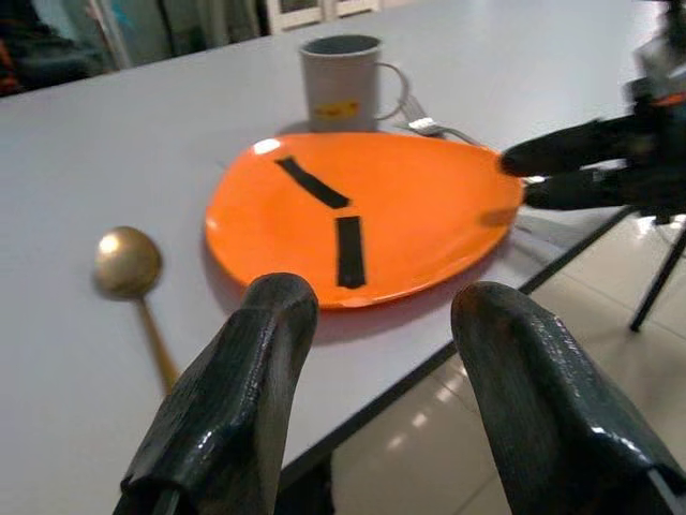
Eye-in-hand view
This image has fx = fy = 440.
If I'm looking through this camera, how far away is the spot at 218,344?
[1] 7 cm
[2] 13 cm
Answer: 1
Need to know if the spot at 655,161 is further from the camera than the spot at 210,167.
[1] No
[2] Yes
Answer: 1
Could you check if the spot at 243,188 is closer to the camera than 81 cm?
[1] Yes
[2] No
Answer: 1
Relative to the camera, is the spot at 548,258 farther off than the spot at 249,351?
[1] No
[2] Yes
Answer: 2
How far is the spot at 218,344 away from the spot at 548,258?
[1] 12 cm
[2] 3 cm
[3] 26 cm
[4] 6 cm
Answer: 3
